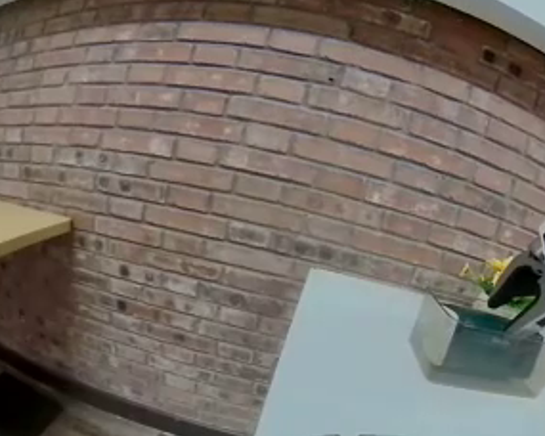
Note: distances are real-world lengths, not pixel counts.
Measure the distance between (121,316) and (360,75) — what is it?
3.113ft

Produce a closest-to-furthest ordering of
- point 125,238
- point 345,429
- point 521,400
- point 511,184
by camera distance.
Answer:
1. point 345,429
2. point 521,400
3. point 511,184
4. point 125,238

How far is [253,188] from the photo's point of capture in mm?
734

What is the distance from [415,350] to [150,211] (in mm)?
733

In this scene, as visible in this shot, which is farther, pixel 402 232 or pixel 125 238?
pixel 125 238

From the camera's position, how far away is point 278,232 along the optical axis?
732mm

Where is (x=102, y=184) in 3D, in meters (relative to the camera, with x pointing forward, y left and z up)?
(0.832, 0.483, 0.110)

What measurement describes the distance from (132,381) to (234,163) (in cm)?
81.9

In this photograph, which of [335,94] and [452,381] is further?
[335,94]

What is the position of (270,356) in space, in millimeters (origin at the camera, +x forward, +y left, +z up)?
(781, 20, -395)

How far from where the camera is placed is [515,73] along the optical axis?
55.5 cm

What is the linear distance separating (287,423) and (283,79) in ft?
2.276

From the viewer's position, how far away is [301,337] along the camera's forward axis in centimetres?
38.0

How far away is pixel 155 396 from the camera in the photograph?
0.906m

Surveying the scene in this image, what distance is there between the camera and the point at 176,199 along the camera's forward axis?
78.3 centimetres

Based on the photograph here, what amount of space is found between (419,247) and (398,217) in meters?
0.096

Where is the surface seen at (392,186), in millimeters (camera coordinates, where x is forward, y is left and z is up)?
(656, -278, 84)

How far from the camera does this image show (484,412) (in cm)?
23.8

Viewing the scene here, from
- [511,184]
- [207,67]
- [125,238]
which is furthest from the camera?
[125,238]

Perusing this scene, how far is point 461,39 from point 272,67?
0.453 meters

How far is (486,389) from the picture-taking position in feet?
0.904

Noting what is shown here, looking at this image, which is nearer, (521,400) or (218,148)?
(521,400)

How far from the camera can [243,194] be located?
74.1cm
